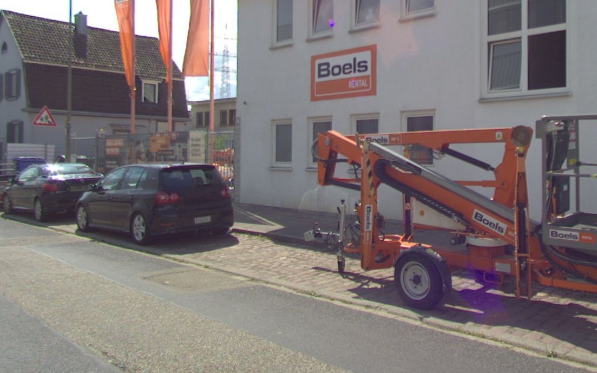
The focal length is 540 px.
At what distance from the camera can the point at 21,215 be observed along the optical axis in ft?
46.7

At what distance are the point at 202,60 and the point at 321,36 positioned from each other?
6.20 metres

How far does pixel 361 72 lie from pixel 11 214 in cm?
967

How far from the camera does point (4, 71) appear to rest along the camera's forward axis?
36.4m

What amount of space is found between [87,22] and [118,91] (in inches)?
258

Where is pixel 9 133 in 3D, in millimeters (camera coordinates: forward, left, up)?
(36056, 17667, 3282)

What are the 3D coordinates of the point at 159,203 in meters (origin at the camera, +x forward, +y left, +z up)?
(9.74, 2.34, -0.27)

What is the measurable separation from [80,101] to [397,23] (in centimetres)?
2990

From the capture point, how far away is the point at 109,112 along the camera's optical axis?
36884 mm

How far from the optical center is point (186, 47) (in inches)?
670

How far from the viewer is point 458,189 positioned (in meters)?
5.69

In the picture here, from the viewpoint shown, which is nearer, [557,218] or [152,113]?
[557,218]

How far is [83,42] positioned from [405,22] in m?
33.0

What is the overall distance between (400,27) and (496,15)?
6.58ft

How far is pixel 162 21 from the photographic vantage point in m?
18.7

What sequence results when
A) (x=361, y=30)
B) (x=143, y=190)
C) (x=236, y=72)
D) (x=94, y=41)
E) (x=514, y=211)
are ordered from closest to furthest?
(x=514, y=211)
(x=143, y=190)
(x=361, y=30)
(x=236, y=72)
(x=94, y=41)

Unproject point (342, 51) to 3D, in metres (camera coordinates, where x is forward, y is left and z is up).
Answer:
(11.15, -0.93, 2.76)

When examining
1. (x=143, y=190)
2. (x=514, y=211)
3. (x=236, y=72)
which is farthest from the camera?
(x=236, y=72)

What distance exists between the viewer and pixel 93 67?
3666cm

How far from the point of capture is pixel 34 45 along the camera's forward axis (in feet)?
115

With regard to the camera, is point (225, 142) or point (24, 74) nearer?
point (225, 142)

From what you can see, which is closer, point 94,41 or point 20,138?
point 20,138

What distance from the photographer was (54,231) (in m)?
11.1
